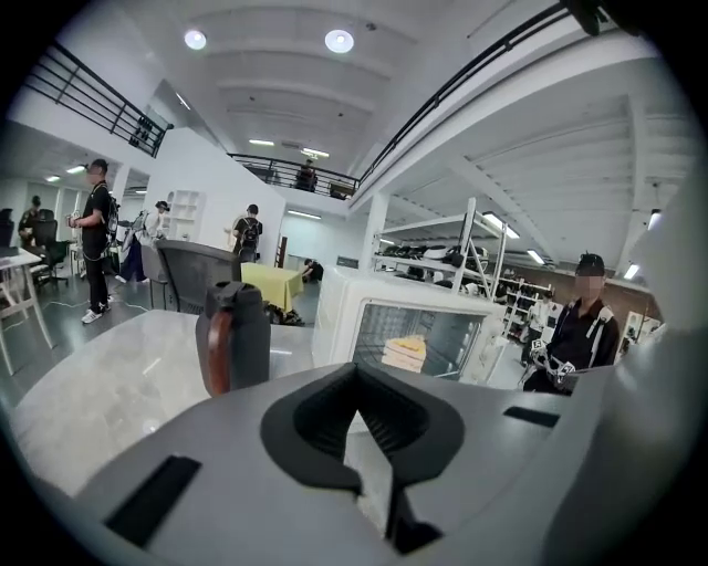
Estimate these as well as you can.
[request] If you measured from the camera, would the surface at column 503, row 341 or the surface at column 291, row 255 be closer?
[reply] surface at column 503, row 341
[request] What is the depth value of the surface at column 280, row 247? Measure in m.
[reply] 4.69
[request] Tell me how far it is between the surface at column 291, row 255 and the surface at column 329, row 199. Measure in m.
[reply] 2.28
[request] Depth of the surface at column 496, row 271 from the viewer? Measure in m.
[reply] 1.30
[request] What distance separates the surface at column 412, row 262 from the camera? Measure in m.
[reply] 1.74
